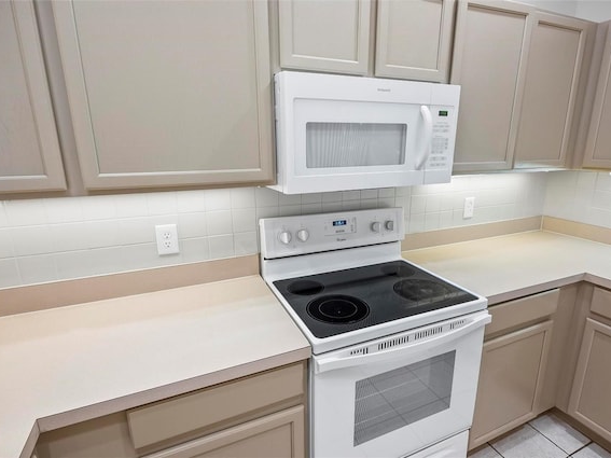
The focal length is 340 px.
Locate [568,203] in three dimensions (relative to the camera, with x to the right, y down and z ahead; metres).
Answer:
(1.62, -0.16, 2.06)

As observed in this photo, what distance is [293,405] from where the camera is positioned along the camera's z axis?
1.09m

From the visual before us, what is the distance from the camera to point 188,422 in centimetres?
95

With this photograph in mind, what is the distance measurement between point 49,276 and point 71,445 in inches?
24.8

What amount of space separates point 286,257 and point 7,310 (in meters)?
1.00

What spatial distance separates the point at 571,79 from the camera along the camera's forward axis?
1614 mm

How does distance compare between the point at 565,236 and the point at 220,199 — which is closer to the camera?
the point at 220,199

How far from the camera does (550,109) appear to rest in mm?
1613

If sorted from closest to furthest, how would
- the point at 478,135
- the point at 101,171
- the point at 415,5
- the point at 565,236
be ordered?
the point at 101,171 → the point at 415,5 → the point at 478,135 → the point at 565,236

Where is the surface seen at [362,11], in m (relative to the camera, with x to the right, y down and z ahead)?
(0.19, -0.72, 1.13)

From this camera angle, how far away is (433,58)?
129 cm

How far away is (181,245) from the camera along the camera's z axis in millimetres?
1405

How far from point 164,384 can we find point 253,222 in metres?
0.75

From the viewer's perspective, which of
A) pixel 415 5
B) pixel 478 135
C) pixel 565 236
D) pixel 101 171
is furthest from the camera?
pixel 565 236

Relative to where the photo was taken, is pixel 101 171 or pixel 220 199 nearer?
pixel 101 171

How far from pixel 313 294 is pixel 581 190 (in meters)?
1.79

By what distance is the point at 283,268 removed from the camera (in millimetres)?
1502

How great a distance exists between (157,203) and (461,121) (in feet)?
4.22

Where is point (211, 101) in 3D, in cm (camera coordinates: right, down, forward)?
(-28, -39, 106)

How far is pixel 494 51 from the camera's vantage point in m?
1.41

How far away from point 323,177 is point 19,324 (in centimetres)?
113

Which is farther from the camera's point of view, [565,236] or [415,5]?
[565,236]

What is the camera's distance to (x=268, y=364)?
3.25ft
